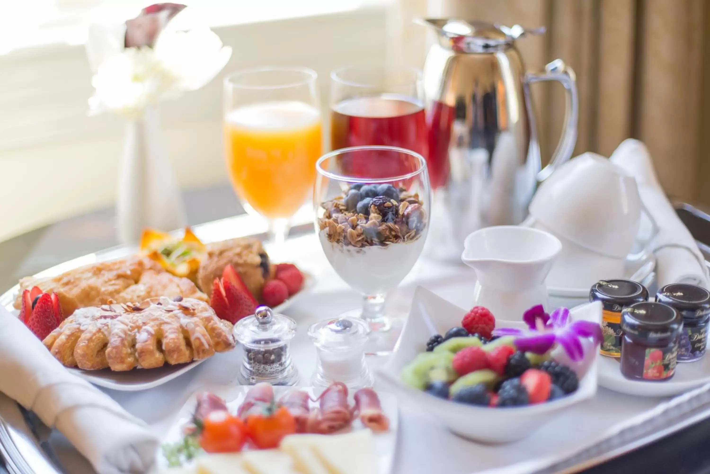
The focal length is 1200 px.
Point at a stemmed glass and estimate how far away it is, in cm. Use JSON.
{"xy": [373, 226], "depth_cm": 81.1}
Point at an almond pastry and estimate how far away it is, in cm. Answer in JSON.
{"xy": [140, 335], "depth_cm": 79.3}
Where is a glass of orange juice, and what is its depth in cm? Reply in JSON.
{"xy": [272, 140], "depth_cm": 96.9}
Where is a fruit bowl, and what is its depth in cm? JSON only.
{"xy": [472, 415], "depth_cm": 71.2}
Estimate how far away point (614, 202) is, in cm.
89.3
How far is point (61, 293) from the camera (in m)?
0.86
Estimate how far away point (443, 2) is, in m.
1.28
